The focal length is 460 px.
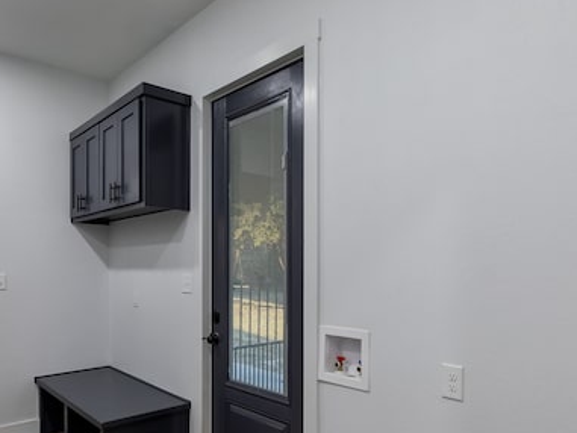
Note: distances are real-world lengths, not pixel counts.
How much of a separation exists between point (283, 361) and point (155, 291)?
1382mm

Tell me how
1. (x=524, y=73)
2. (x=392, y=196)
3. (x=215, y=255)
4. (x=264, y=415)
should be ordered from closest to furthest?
(x=524, y=73)
(x=392, y=196)
(x=264, y=415)
(x=215, y=255)

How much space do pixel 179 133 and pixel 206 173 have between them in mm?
353

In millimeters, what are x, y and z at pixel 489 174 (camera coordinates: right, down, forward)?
(671, -134, 1551)

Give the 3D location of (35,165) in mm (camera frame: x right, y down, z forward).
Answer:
(-2010, -392, 3724)

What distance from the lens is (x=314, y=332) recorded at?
2.07 metres

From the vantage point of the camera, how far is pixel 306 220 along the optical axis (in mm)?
2156

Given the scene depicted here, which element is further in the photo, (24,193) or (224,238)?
(24,193)

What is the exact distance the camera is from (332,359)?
205 centimetres

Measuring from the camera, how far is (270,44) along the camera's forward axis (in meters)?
2.46

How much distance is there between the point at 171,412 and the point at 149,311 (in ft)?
2.80

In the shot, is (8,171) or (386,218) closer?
(386,218)

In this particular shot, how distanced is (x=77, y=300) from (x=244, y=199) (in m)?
2.03

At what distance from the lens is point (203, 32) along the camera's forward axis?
3.01m

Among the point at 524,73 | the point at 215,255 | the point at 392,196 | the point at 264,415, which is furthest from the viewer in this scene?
the point at 215,255

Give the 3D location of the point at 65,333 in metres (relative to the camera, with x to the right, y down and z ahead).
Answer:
(-1.82, 0.97, 3.70)

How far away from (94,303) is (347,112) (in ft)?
9.50

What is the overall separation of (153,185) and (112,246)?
1.33 meters

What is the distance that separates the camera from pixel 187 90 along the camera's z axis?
3111mm

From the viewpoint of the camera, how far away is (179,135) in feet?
9.88

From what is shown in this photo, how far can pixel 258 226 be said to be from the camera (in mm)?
2569

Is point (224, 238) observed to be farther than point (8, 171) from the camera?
No

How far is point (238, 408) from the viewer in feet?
8.40
